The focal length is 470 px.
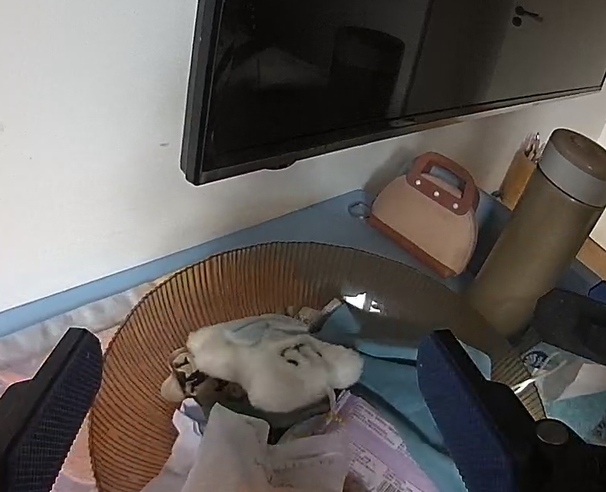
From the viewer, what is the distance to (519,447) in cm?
7.7

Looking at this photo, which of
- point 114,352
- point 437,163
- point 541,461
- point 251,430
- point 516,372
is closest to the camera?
point 541,461

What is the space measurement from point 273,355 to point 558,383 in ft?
0.63

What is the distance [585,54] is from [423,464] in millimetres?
643

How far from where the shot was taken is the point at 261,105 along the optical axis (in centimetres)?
22.3

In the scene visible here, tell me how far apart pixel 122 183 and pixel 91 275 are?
0.09m

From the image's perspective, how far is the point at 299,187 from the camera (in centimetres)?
46.3

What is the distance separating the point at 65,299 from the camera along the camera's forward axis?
1.082 feet

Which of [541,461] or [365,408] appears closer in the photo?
[541,461]

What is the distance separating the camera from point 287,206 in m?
0.47

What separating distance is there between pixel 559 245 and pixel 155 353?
294mm

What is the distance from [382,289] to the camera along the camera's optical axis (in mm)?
316

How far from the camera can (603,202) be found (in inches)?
11.76

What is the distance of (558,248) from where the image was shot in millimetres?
326

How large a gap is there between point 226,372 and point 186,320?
0.04 m

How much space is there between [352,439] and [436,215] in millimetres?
266

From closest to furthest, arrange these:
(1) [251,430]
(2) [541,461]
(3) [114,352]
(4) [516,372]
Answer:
(2) [541,461], (1) [251,430], (3) [114,352], (4) [516,372]

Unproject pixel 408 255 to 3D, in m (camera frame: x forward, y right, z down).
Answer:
(0.464, 0.106, 0.010)

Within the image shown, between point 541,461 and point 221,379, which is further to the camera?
point 221,379

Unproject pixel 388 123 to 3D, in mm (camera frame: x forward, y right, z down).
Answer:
(308, 59, -82)

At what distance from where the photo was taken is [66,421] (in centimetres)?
8.8

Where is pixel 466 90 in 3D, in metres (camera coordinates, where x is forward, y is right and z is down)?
(0.362, 0.139, -0.126)

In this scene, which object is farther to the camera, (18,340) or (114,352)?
(18,340)
